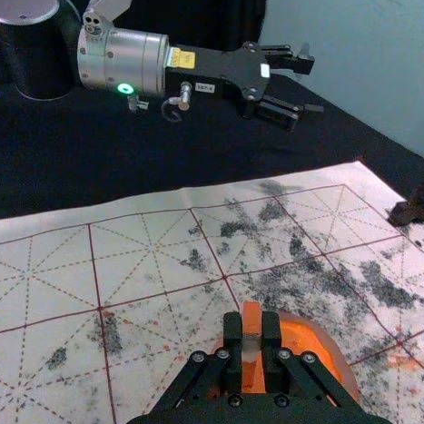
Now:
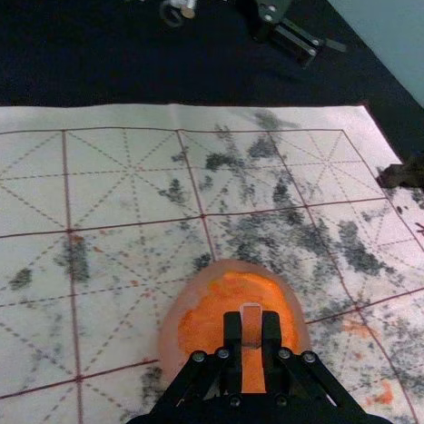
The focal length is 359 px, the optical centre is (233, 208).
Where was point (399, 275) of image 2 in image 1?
out of view
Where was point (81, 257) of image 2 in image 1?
[112, 330]
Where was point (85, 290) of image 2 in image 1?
[119, 360]
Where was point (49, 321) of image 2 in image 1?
[86, 396]
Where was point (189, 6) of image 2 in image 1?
[184, 101]
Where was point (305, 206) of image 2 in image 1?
[323, 254]
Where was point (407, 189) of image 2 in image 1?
[420, 224]
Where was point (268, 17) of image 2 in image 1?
[251, 97]
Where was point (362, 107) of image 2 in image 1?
[358, 162]
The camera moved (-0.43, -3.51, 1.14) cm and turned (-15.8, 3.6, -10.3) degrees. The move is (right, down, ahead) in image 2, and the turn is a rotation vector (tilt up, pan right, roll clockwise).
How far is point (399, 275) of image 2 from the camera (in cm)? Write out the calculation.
Same point in image 1: out of view, so can't triangulate
Estimated depth ≈ 30.0 cm
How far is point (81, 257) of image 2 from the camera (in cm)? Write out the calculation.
Same point in image 1: (112, 330)
Lens distortion: small
With the camera's turn undone = (112, 330) rotated by (15.8, -3.6, 10.3) degrees = (82, 204)
Parallax in y = 204 − 257 = -53 px
Pixels from centre = 204 − 208 = -4 px
Depth = (focal length × move down − pixels from centre × move ahead) ÷ parallax = (359 × (-3.51) − (-4) × 1.14) ÷ (-53) = (-1260.09 − (-4.56)) ÷ (-53) = -1255.53 ÷ (-53) = 23.7 cm
